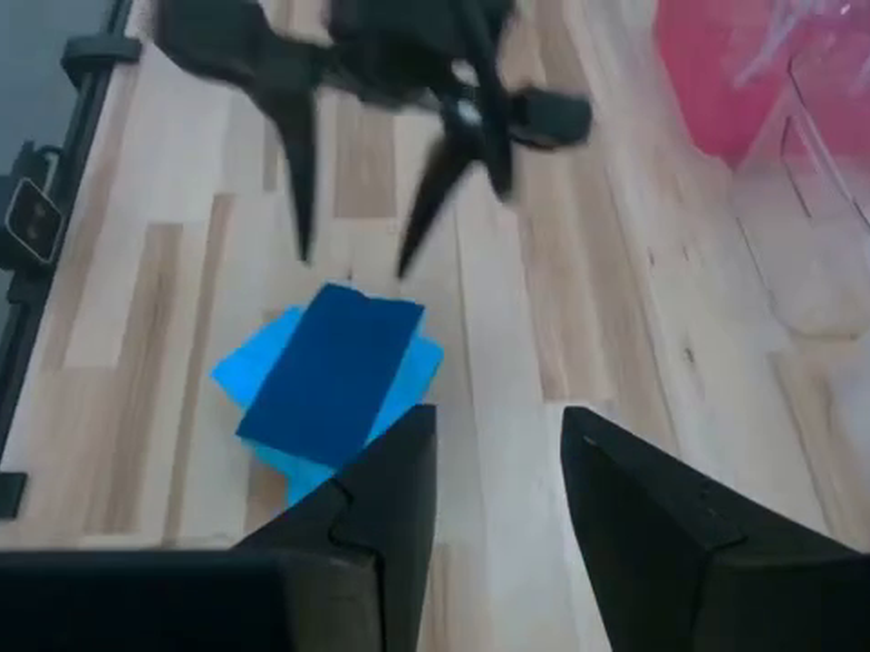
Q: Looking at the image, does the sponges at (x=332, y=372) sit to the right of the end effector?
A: No.
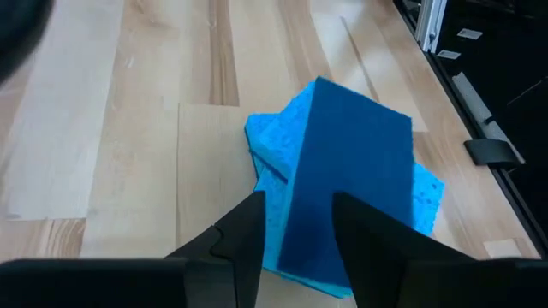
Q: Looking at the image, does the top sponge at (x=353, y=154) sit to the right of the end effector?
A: Yes.
